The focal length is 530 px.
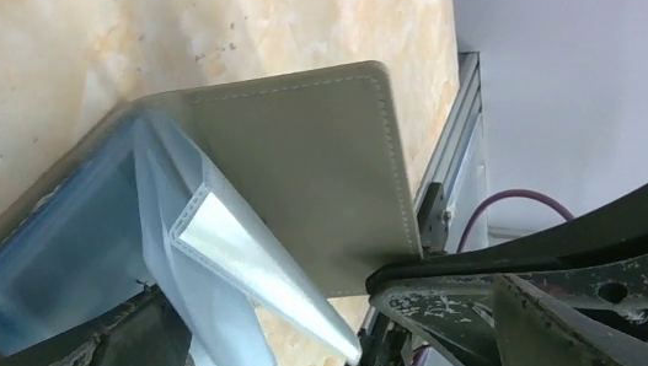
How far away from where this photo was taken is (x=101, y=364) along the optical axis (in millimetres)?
91

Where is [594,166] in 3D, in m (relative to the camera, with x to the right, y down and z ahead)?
(0.343, -0.021, 0.661)

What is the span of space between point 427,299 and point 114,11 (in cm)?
13.3

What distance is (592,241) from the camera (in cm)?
18.5

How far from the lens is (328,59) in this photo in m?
0.284

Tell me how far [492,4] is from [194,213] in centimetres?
53.8

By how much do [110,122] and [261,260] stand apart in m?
0.063

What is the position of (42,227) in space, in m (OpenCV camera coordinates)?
(-0.070, 0.011, 0.133)

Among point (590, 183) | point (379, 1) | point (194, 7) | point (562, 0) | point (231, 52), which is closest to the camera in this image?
point (194, 7)

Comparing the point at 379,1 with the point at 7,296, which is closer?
the point at 7,296

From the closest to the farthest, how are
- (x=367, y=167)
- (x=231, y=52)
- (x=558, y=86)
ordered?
(x=367, y=167) < (x=231, y=52) < (x=558, y=86)

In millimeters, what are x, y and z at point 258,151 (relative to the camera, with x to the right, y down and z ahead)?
(-19, -9, 156)

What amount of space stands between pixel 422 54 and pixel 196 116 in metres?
0.317

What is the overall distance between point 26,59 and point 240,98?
0.052 metres

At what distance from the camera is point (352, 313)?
33.8 cm

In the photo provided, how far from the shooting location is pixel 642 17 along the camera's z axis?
20.76 inches

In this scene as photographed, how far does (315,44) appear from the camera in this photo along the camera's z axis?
0.269 meters

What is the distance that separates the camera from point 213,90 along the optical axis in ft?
0.495

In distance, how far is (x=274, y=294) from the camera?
145 millimetres

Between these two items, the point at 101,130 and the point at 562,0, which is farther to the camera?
the point at 562,0

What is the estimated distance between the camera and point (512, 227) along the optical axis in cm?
77.0

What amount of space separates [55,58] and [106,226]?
45mm

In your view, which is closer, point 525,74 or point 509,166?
point 525,74
